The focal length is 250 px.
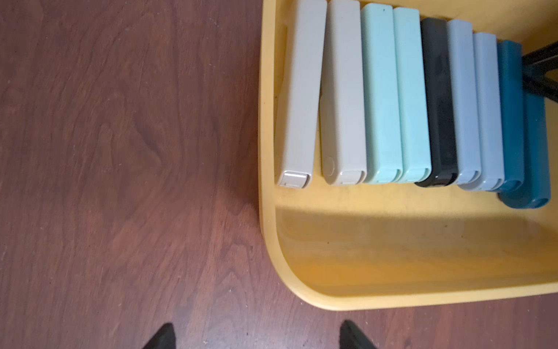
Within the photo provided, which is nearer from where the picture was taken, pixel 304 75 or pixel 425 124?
pixel 304 75

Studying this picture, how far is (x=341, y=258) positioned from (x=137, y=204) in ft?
0.589

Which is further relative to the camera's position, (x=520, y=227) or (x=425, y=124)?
(x=520, y=227)

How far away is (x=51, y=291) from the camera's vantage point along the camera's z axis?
16.0 cm

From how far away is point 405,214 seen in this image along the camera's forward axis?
0.834 feet

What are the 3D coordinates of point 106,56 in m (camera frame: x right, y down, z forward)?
(-0.135, -0.086, 0.187)

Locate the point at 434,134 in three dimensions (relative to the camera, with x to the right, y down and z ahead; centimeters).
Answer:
(13.5, -3.2, 22.8)

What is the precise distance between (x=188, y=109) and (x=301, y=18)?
0.112 metres

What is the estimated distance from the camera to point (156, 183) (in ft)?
0.619

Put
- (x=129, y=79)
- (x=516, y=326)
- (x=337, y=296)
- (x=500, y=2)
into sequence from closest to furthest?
(x=337, y=296), (x=129, y=79), (x=500, y=2), (x=516, y=326)

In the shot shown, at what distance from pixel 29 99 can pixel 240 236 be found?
0.183 meters

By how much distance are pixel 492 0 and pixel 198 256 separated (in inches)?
12.26

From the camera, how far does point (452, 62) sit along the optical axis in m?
0.239

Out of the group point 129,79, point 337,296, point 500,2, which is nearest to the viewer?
point 337,296

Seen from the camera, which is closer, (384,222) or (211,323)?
(211,323)

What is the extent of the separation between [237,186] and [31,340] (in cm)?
17.7

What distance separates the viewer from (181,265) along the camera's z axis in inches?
7.41

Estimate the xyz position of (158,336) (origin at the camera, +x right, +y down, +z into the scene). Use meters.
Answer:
(-0.040, 0.050, 0.077)

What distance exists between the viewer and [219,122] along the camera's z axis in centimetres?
20.8

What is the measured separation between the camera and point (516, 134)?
0.811ft

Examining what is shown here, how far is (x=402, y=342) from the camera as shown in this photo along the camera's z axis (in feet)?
0.794

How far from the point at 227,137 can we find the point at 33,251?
160 mm

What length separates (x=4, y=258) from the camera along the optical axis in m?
0.154
